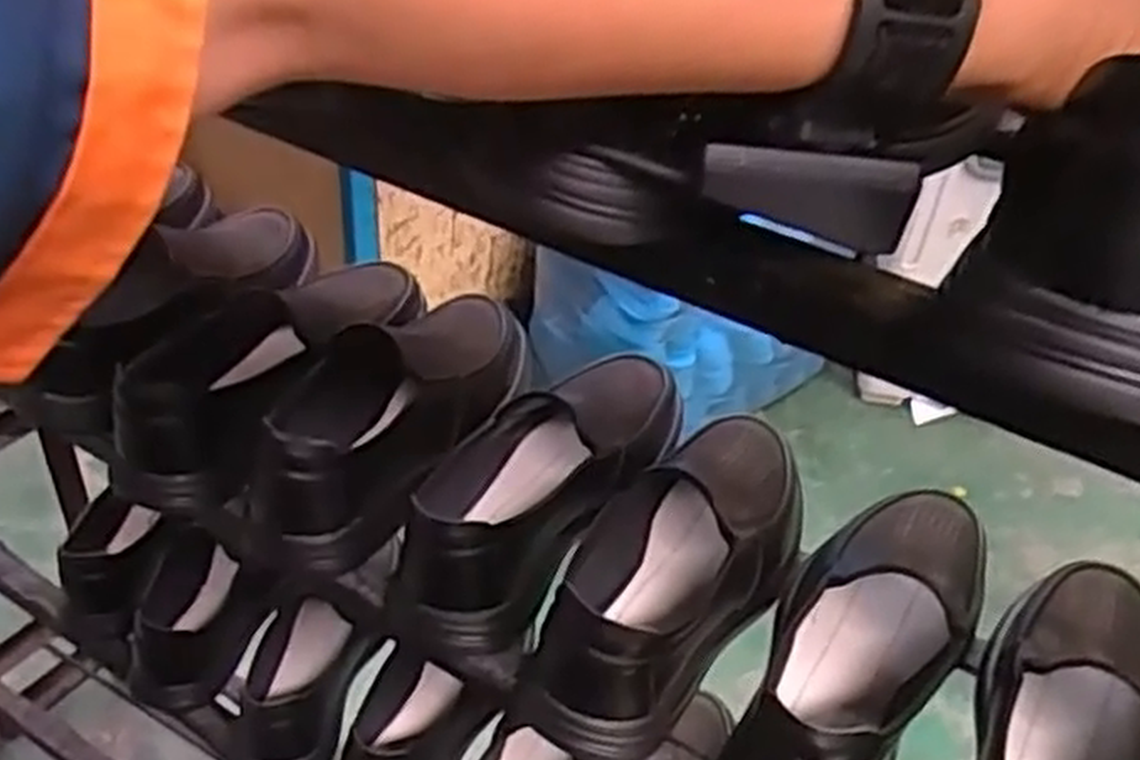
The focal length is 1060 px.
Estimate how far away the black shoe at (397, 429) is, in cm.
70.1
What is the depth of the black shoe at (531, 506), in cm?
66.7
